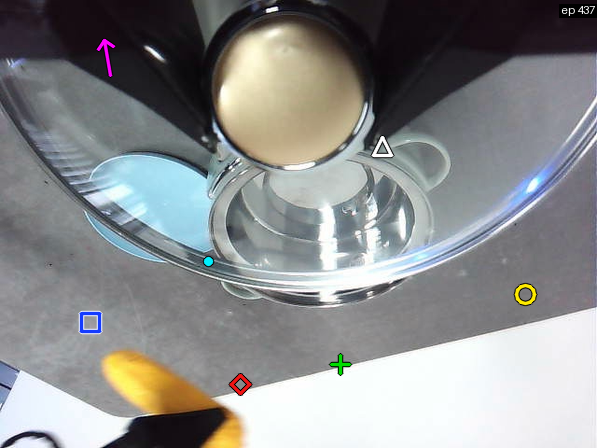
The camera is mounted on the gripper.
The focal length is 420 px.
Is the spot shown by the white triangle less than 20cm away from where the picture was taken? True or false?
False.

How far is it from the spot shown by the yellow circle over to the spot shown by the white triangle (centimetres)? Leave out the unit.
52.4

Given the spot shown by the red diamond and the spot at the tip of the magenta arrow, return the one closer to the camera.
spot at the tip of the magenta arrow

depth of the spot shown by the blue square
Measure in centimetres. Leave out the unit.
81.0

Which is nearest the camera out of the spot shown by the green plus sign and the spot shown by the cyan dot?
spot shown by the cyan dot

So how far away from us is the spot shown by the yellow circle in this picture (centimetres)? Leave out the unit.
72.1

